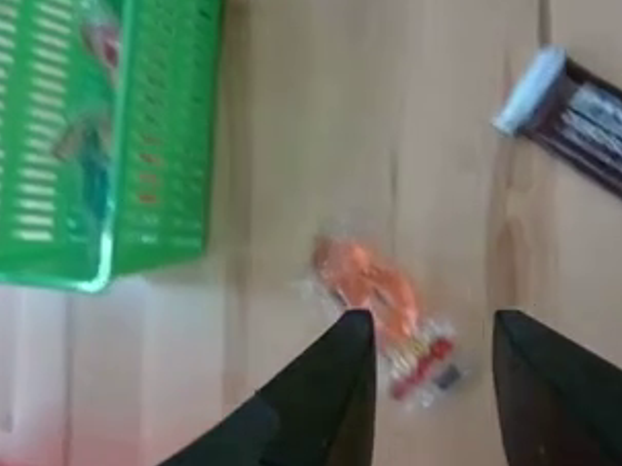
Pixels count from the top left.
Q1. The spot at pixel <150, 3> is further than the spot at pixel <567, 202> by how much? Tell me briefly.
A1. That's about 1.6 inches.

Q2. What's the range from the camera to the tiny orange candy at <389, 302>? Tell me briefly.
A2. Its depth is about 8.9 inches.

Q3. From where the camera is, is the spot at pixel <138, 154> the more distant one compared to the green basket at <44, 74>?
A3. Nope

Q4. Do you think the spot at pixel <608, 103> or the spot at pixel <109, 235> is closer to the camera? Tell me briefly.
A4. The nearer one is the spot at pixel <608, 103>.

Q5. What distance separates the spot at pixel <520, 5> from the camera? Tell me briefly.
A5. It's 8.3 inches away.

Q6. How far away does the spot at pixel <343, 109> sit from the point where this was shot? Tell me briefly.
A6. It's 9.7 inches away.

